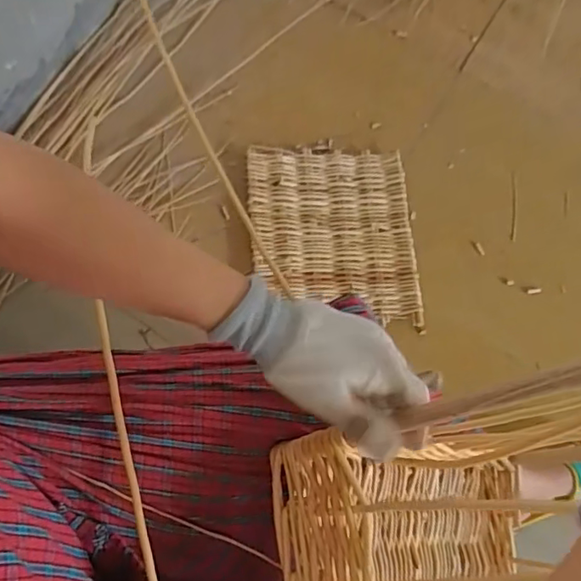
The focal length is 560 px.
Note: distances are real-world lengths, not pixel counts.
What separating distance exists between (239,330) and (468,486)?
39.1cm

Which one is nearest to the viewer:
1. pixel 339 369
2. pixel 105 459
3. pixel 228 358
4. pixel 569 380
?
pixel 569 380

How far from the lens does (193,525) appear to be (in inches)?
18.25

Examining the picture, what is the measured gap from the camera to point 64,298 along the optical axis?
0.885 m

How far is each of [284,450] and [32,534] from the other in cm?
21.6

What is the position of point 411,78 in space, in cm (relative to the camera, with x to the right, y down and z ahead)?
(21.4, -36.8, 111.5)

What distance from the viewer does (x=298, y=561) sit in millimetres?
436

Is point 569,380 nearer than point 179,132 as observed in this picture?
Yes

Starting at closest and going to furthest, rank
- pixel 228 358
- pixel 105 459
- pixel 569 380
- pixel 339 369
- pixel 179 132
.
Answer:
pixel 569 380
pixel 339 369
pixel 105 459
pixel 228 358
pixel 179 132

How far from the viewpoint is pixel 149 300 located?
0.371 m

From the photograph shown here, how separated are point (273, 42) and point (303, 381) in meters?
0.887

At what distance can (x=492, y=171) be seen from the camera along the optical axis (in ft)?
3.562

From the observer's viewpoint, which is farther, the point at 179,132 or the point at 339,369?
the point at 179,132

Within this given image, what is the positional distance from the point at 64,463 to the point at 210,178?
65.3 centimetres

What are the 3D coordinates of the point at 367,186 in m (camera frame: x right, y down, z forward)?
(0.128, -0.166, 1.020)

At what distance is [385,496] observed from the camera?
538mm

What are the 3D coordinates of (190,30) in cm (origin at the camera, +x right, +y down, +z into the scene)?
(-19.2, -46.8, 112.9)

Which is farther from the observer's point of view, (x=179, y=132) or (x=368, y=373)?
(x=179, y=132)

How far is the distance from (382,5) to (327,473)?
0.982 m

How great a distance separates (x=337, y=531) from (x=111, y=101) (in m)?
0.882

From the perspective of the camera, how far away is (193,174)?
3.297 ft

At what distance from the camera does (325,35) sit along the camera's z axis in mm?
1128

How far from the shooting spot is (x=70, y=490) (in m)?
0.429
